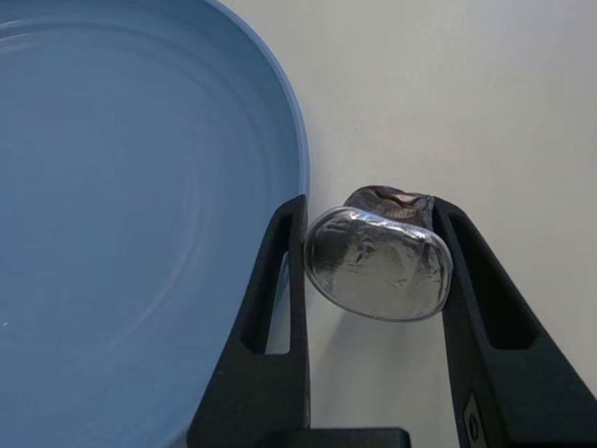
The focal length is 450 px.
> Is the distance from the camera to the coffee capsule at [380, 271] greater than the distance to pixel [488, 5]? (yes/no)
no
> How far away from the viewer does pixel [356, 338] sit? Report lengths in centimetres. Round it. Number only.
14
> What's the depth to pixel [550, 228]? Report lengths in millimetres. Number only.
155
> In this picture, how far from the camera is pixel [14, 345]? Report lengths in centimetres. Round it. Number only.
15
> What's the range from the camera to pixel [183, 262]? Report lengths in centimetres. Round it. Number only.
15
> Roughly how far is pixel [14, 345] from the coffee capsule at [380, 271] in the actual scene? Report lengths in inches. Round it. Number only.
5
